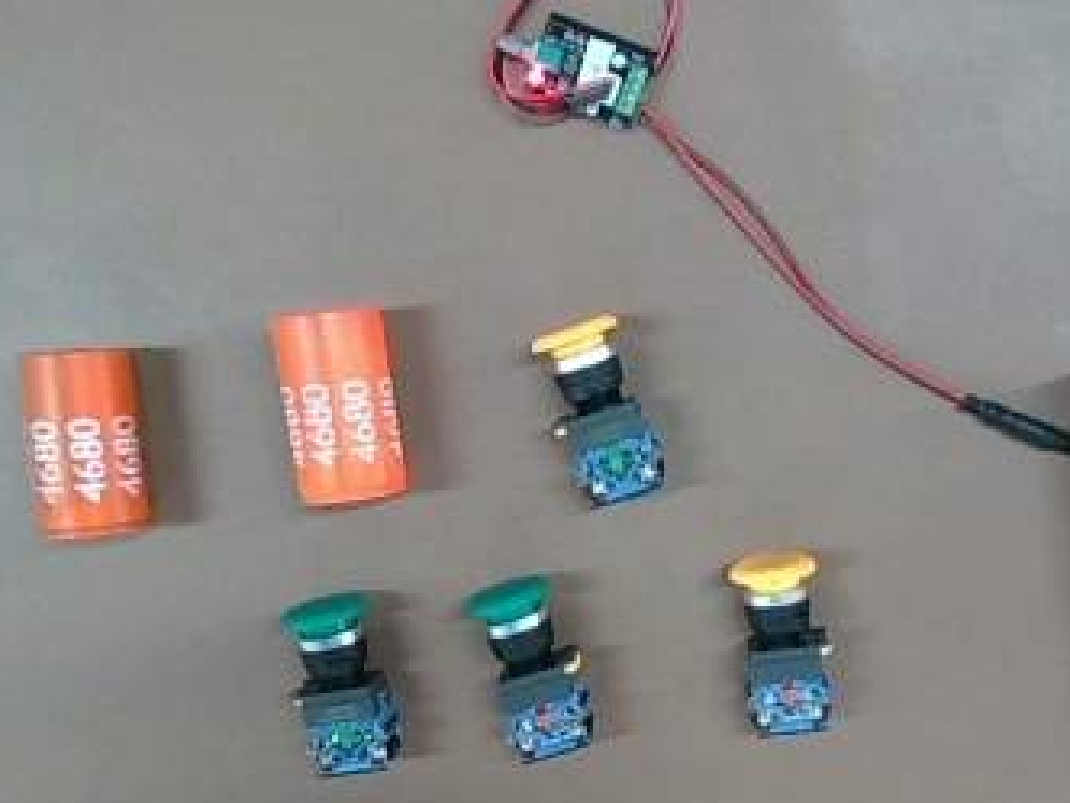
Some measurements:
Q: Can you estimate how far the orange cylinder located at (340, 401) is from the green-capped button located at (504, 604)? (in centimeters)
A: I'd say 11.1 centimeters.
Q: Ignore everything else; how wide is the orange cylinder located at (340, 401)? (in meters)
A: Somewhere near 0.045 meters.
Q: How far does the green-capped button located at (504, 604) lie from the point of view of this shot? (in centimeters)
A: Close to 55.0 centimeters.
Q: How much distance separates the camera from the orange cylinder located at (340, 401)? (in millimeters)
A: Estimated at 524 millimeters.
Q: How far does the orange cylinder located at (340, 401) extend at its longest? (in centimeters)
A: I'd say 8.1 centimeters.
